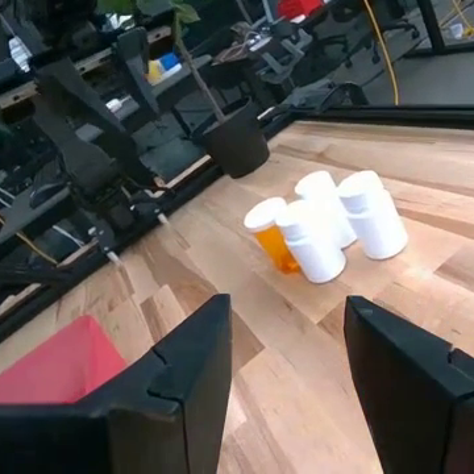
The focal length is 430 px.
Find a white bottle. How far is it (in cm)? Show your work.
Location: (312, 245)
Edge pixels: (287, 207), (332, 278)
Size in pixels = sqrt((332 - 287)**2 + (278 - 207)**2) = 84 px
Actual size ~ 7.7 cm
Distance from the camera = focal length * actual size / size in pixels = 430 * 7.7 / 84 = 39.4 cm
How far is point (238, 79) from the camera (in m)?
2.979
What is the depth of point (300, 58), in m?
3.363
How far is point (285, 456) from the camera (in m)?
0.277
